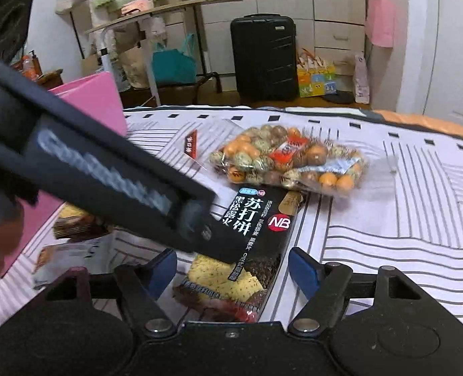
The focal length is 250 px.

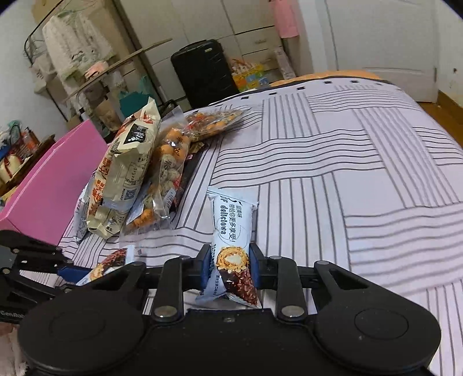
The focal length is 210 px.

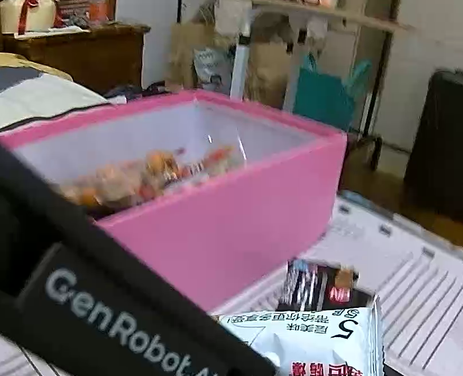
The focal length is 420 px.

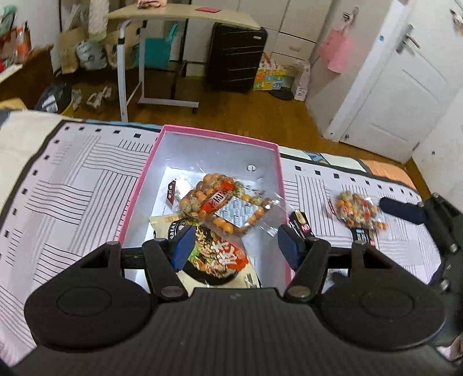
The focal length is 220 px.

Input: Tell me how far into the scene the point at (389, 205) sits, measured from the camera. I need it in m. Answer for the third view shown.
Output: about 1.496 metres
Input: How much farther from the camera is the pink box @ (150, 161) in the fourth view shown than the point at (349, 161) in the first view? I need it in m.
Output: 0.096 metres
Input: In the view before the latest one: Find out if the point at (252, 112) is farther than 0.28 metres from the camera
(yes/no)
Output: yes
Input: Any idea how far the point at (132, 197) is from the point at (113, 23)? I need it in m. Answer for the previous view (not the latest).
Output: about 1.203 metres
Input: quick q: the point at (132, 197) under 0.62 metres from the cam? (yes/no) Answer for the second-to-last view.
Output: yes
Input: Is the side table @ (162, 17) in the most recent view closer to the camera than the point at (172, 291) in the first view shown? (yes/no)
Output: no
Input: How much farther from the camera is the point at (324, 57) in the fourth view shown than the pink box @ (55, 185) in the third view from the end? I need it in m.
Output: 0.966 metres
